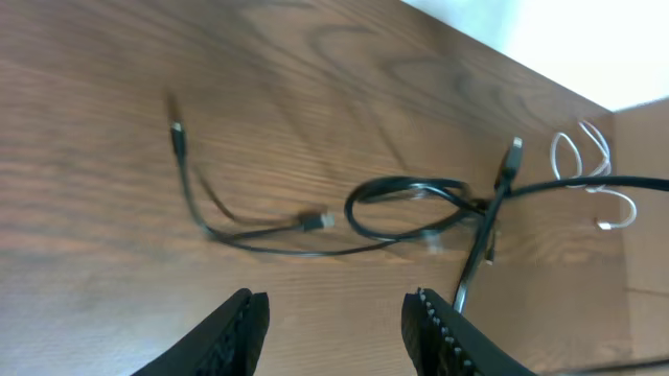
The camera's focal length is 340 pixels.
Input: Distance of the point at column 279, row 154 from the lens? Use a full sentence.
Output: The range from the camera to the point at column 279, row 154 is 13.5 inches.
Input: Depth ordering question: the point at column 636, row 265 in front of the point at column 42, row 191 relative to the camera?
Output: no
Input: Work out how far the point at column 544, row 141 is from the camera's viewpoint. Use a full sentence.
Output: Along the camera's viewing axis, the point at column 544, row 141 is 24.5 inches out.
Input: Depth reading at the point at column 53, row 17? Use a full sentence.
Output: From where the picture was taken, the point at column 53, row 17 is about 10.1 inches away.
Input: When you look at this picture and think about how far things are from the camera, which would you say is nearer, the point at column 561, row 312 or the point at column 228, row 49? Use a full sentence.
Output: Of the point at column 561, row 312 and the point at column 228, row 49, the lower depth value goes to the point at column 228, row 49.
